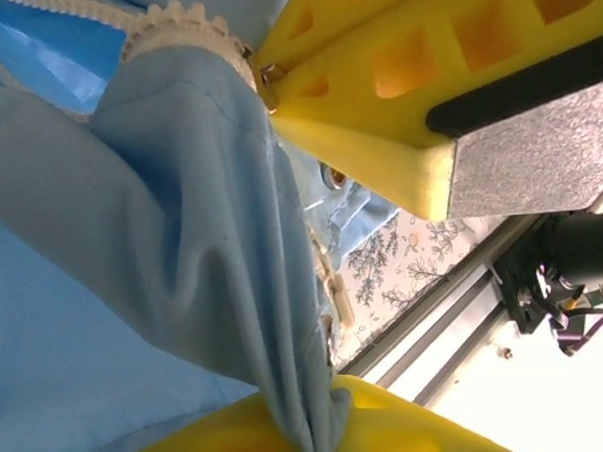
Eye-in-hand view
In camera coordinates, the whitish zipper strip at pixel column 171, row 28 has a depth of 8.0 centimeters.
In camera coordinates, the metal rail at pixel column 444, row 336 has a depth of 36.9 centimeters.
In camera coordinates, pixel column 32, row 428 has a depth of 19.6 centimeters.
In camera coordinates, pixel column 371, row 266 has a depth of 32.6 centimeters.
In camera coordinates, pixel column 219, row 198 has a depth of 7.0 centimeters.
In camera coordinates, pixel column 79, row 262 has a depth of 8.0 centimeters.
